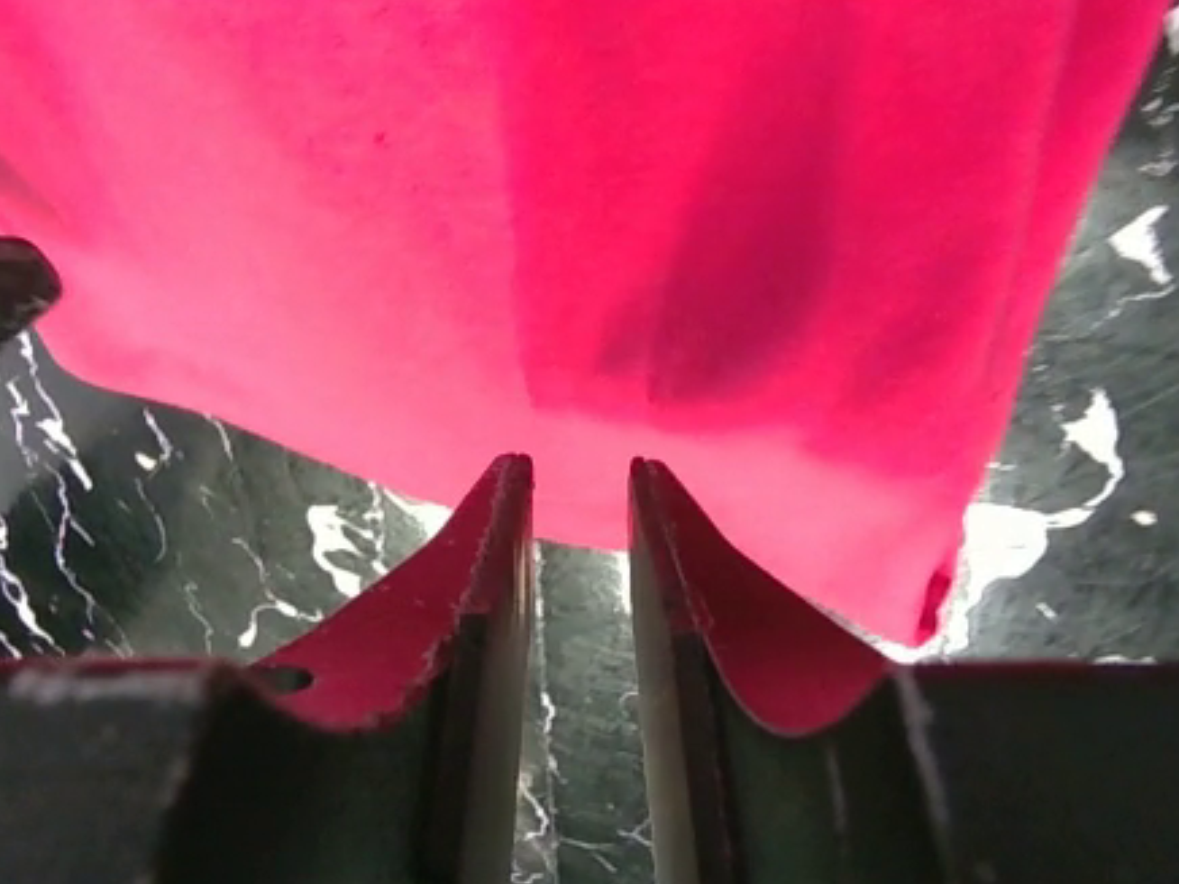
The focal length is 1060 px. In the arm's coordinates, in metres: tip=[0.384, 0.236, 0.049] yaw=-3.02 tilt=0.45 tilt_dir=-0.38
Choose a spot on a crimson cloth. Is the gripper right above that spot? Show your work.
Crimson cloth: pixel (588, 77)
Where the gripper would land: (631, 390)
Error right in the image ≈ -0.007 m
Error up in the image ≈ 0.051 m
Image right, in the arm's axes = (cos(yaw), sin(yaw)) = (cos(-3.02), sin(-3.02)) = (-0.993, -0.121)
Image up, in the arm's axes = (-sin(yaw), cos(yaw)) = (0.121, -0.993)
Move = error right * image right + error up * image up = -0.007 * (-0.993, -0.121) + 0.051 * (0.121, -0.993) = (0.013, -0.050) m
New position = tip + move = (0.384, 0.236) + (0.013, -0.050) = (0.397, 0.186) m
Length of the move = sqrt(0.013^2 + (-0.050)^2) = 0.052 m
Lined up (within 0.02 m)? 0.052 >= 0.02, so no
